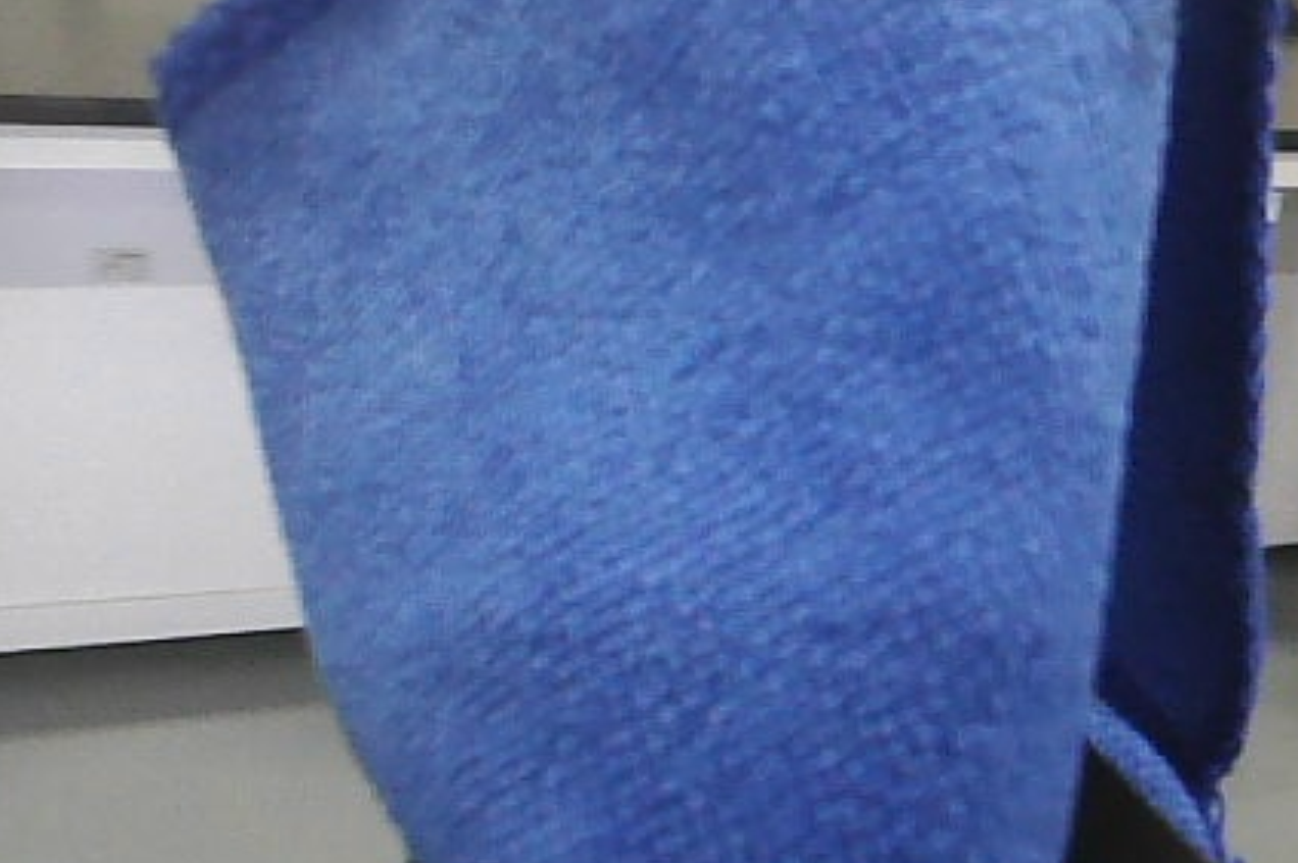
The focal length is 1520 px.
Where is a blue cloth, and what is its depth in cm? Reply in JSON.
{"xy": [769, 381], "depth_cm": 7.9}
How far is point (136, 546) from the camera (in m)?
1.769
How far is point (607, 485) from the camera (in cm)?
8.0
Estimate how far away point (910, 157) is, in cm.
7.9
